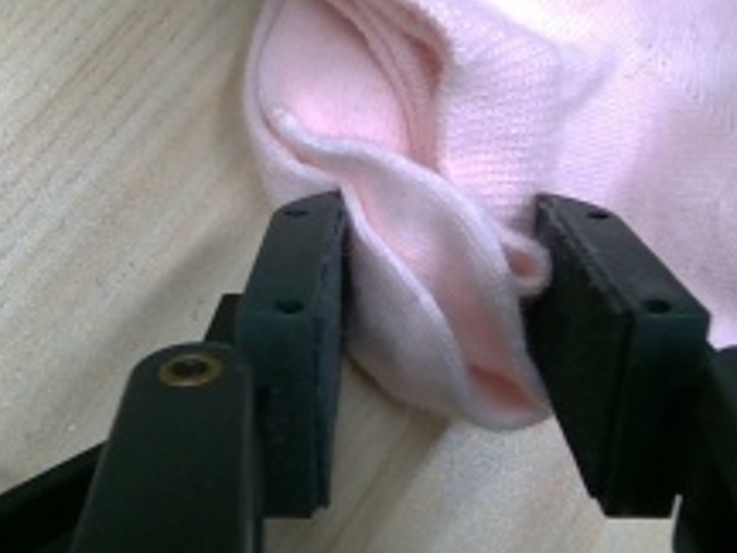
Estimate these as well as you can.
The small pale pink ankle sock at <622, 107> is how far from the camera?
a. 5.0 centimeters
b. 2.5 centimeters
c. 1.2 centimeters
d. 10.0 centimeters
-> d. 10.0 centimeters
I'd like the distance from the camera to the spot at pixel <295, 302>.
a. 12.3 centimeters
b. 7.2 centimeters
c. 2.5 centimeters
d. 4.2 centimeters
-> b. 7.2 centimeters
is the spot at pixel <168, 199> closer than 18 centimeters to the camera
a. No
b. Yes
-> b. Yes
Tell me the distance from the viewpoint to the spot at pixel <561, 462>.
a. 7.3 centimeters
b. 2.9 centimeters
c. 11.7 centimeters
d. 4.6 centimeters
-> c. 11.7 centimeters
